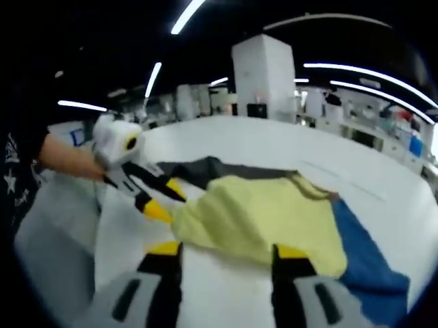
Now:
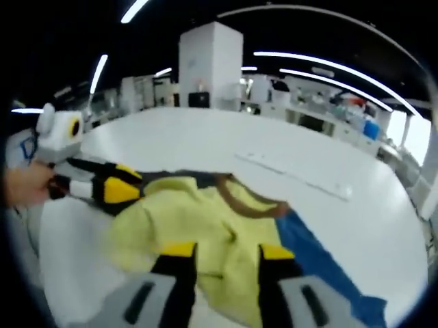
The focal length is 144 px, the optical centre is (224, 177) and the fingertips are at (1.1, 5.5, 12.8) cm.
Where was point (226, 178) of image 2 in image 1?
[293, 173]
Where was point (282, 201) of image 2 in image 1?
[335, 193]
